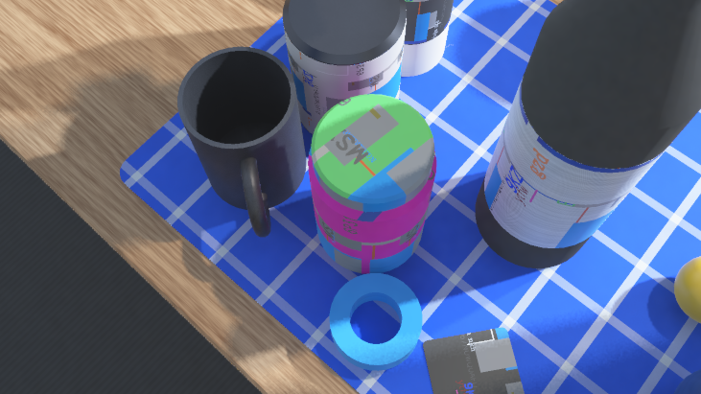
### Seen from the camera, which is farther off, the mug at pixel (241, 113) or the spot at pixel (372, 20)?
mug at pixel (241, 113)

### Compared with the can at pixel (343, 37), is the spot at pixel (631, 143) farther from the camera?
No

### At what distance from the camera does the spot at pixel (48, 349) appear (inches)? Number only.
41.9

### Find the distance between the spot at pixel (428, 4) and the camera. Answer in inches. Number only.
17.7

### Q: distance between the mug at pixel (241, 113) and the can at pixel (343, 37) (inches)? Number only.
4.6

### How much is the distance from the spot at pixel (372, 20) to the spot at pixel (631, 143) (inches)? Number only.
6.7

### Looking at this photo, would you say the spot at pixel (599, 1) is nearer to the camera than the spot at pixel (311, 124)?
Yes

